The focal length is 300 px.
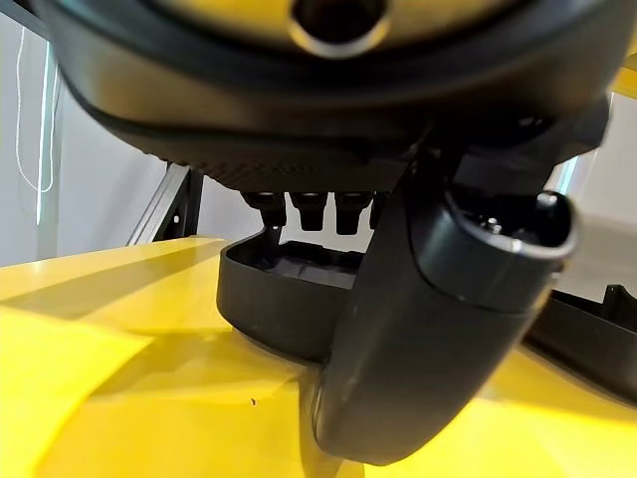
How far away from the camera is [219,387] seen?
10.4 centimetres

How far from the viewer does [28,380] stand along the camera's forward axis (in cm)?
9.4

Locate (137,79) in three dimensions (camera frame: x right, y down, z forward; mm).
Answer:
(-29, -26, 46)

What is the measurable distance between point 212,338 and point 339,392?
0.267 feet

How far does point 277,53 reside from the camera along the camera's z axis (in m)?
0.043

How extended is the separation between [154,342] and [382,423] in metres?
0.098

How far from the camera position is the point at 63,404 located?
88mm

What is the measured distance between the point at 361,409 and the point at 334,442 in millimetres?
16

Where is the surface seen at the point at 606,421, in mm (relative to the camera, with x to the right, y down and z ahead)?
(120, 73, 127)

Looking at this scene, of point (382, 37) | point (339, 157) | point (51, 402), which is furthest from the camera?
point (51, 402)

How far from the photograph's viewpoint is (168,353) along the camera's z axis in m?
0.118

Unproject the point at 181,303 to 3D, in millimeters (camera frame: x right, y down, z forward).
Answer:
(-79, 27, 163)

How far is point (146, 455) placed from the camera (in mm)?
81

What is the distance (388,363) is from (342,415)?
2.3cm

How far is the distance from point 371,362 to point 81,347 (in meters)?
0.113

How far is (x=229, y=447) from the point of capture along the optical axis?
0.286ft

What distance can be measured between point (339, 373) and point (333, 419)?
14 mm

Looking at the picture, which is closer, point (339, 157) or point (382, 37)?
point (382, 37)

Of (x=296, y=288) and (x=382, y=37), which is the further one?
(x=296, y=288)

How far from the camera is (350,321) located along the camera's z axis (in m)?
0.072

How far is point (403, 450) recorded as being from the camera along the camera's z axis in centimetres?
7.6

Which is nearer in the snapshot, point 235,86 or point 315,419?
point 235,86

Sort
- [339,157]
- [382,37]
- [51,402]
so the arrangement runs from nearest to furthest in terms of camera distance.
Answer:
[382,37] → [339,157] → [51,402]
